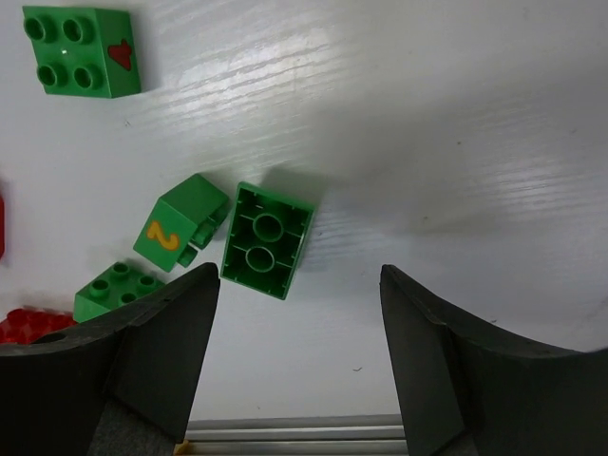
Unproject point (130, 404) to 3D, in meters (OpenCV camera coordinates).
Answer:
(-0.039, 0.039, 0.079)

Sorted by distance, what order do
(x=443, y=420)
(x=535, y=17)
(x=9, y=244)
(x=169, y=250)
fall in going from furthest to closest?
(x=9, y=244), (x=169, y=250), (x=535, y=17), (x=443, y=420)

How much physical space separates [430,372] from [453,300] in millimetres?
96

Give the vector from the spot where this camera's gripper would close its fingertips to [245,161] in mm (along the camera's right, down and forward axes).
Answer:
(-24, -47, 16)

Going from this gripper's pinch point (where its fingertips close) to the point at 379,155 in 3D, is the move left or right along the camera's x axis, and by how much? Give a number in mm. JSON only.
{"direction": "right", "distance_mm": 33}

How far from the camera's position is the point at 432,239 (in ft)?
0.53

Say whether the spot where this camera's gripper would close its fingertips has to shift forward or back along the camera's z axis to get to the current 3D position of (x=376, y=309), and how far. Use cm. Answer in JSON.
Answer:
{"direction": "forward", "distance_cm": 3.5}

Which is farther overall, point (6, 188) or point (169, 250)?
point (6, 188)

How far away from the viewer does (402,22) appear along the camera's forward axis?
0.13m

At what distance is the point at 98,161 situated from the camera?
181mm

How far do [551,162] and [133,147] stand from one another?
0.582 feet

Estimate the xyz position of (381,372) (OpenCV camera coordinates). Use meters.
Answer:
(0.037, 0.080, 0.202)

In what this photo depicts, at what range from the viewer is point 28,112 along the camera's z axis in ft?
0.58

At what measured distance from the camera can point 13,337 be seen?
220mm

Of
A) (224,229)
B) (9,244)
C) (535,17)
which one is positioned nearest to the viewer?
(535,17)

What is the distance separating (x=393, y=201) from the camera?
0.16m

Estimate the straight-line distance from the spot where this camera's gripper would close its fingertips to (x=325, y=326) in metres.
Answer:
0.06

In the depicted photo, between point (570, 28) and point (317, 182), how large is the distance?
0.337ft

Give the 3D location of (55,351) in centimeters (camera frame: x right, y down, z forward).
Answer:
(-4.3, 2.1, 6.2)

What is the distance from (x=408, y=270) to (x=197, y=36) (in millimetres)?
133

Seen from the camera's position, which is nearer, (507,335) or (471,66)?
(507,335)

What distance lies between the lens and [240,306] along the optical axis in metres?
0.20

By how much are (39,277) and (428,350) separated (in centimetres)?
24.1

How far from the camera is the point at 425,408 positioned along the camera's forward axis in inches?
3.54

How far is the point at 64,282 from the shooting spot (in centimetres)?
22.4

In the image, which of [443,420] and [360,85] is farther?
[360,85]

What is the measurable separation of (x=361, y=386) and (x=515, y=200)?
130 mm
